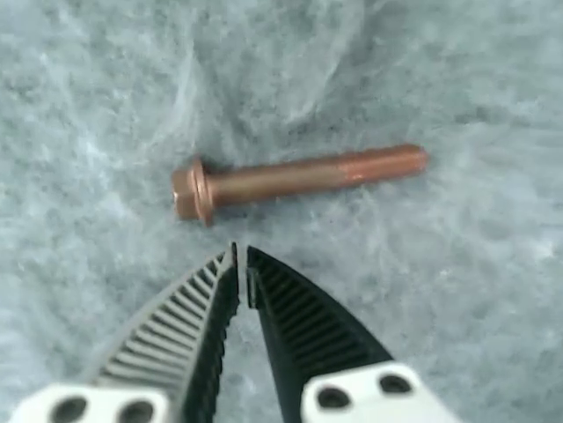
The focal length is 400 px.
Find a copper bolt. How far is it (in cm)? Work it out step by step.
Pixel: (300, 180)
Edge pixels: (172, 193), (399, 177)
Apparent size = sqrt((399 - 172)**2 + (193 - 177)**2) = 228 px
Actual size ~ 7.1 cm
Depth = focal length * actual size / apparent size = 400 * 7.1 / 228 = 12.5 cm
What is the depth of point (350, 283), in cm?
14.0
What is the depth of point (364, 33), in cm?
11.5
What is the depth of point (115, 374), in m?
0.082
